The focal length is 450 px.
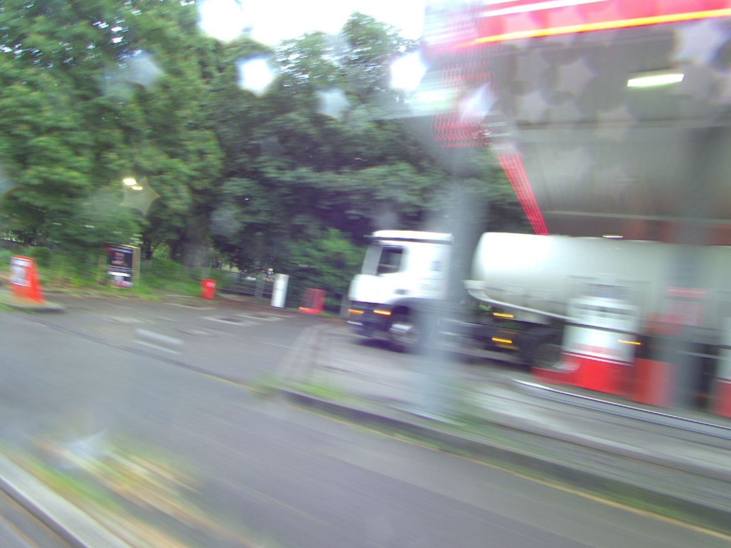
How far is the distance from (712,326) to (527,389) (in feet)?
14.9

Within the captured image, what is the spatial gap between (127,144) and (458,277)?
16667 mm

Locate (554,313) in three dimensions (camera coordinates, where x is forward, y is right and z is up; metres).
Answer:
(11.06, 4.57, -0.94)

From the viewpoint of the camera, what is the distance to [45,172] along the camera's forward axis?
12.6 metres

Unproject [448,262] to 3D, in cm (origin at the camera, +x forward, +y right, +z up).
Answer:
(512, 94, 12)

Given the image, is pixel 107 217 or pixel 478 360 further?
pixel 107 217

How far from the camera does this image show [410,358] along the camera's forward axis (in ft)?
35.4

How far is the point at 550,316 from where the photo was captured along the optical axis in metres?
11.2

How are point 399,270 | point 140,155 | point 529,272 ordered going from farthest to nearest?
1. point 140,155
2. point 399,270
3. point 529,272

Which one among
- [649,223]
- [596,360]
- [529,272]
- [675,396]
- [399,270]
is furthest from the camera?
[649,223]

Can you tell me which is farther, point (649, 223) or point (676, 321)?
point (649, 223)

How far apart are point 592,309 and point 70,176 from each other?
1398 cm

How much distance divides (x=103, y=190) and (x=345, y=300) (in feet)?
31.6

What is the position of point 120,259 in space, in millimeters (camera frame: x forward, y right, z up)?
(15549, -8598, 477)

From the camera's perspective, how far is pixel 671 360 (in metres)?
7.40

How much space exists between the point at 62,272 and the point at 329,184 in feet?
33.0

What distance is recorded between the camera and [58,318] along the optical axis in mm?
9136

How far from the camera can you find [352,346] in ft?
36.7

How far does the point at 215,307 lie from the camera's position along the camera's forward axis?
1652 cm

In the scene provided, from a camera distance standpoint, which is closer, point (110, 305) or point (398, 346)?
point (398, 346)

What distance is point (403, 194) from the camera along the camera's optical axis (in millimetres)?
18522

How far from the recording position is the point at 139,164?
17456mm

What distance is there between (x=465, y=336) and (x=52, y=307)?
939cm
